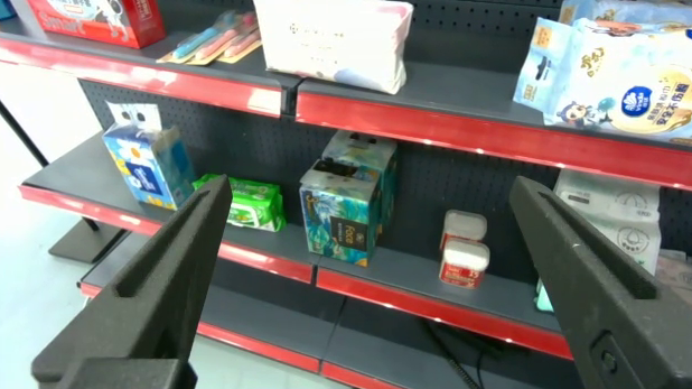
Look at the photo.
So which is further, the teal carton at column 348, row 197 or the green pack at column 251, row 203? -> The green pack is more distant.
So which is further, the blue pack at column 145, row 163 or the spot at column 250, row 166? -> The spot at column 250, row 166 is more distant.
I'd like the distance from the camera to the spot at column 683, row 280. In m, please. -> Roughly 0.678 metres from the viewpoint.
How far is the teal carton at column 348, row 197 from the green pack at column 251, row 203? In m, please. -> My estimate is 0.230 metres.
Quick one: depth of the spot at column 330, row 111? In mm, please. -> Roughly 491 millimetres from the viewpoint.
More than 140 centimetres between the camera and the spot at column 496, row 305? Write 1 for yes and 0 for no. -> 0
